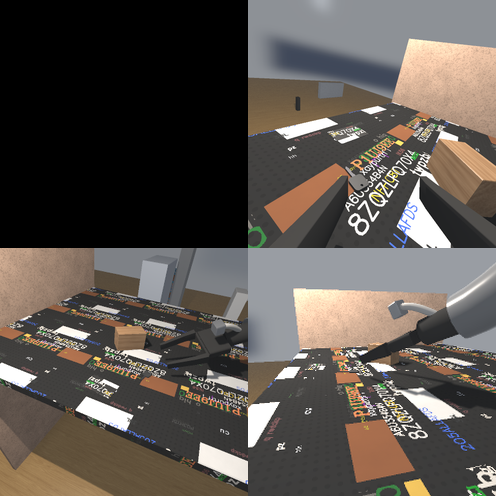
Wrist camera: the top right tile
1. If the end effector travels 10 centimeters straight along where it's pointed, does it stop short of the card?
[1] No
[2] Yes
[2]
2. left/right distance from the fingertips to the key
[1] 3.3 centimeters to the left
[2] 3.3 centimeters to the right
[1]
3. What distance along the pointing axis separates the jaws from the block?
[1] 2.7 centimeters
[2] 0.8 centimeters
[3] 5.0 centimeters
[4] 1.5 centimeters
[3]
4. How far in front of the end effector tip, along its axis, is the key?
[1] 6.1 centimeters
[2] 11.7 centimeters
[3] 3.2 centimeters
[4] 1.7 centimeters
[1]
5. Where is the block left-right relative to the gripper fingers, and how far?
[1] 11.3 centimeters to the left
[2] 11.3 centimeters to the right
[2]
